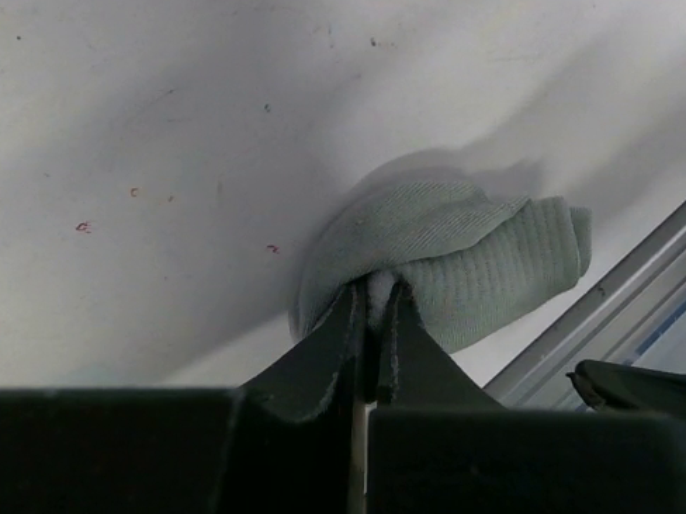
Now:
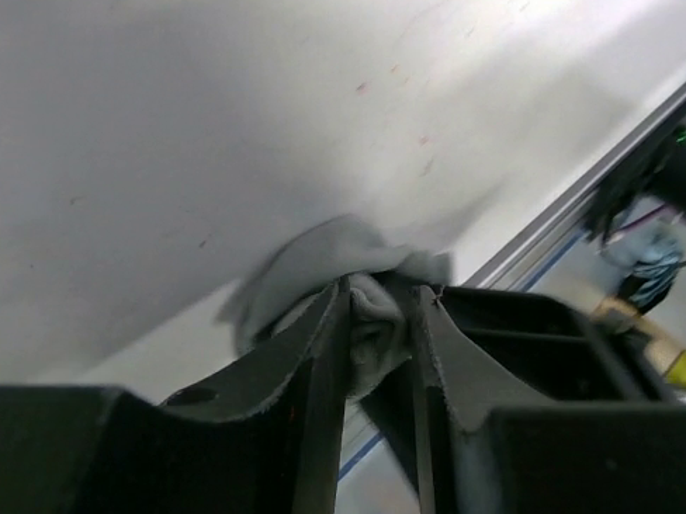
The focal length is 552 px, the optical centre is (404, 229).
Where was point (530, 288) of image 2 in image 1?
[647, 353]
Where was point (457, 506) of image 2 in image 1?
on the gripper
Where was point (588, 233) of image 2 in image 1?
out of view
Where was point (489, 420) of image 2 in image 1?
on the gripper
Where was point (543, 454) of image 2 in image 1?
on the gripper
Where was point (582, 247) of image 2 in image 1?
out of view
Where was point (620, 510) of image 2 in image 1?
on the gripper
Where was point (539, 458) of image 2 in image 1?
on the gripper
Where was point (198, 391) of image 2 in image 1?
on the gripper
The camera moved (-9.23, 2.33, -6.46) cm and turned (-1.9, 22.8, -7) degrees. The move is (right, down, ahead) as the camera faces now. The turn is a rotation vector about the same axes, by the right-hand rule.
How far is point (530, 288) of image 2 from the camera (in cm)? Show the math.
Match in image 1: (647, 353)
Lens distortion: small
With the camera's turn undone = (647, 353) rotated by (1.9, -22.8, 7) degrees = (399, 338)
Parallax in x = 399 - 530 = -131 px
Pixels from centre = 399 - 404 = -5 px
Depth = (focal length · move right - pixels from centre · move ahead) / parallax = (552 · (-9.23) - (-5) · (-6.46)) / (-131) = (-5094.96 - 32.3) / (-131) = -5127.26 / (-131) = 39.1 cm
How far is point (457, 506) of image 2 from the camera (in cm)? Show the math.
Match in image 1: it moves with the camera, so can't triangulate
Estimated depth ≈ 6.0 cm
